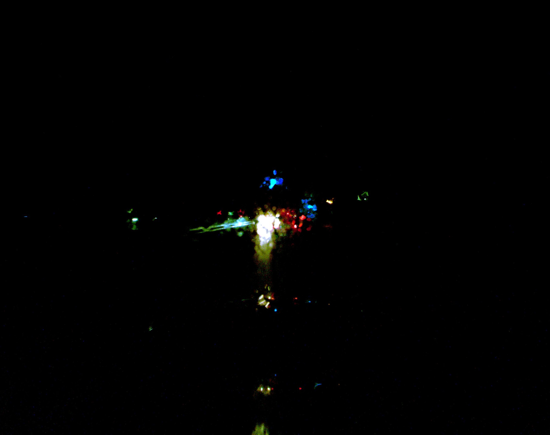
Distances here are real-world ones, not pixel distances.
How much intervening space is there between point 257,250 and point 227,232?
38.7 meters

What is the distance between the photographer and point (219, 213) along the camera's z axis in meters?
46.2

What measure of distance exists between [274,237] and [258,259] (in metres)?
5.12

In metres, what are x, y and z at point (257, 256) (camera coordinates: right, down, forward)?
(-0.85, 1.54, 7.99)

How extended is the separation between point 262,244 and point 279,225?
1975 mm

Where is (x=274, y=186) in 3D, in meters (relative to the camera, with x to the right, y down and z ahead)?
(-0.44, -3.28, 22.94)

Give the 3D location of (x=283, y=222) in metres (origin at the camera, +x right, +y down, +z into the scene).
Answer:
(0.30, 0.36, 12.62)

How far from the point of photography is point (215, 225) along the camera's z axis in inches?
1810

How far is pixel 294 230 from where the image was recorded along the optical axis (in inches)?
494

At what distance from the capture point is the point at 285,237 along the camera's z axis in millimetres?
12540

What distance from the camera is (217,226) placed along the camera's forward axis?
4603 centimetres

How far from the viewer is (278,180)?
23126mm

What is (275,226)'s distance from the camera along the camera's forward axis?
12616mm

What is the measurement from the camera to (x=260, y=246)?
10852mm

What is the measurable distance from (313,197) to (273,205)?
36.7ft

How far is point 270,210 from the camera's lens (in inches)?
495
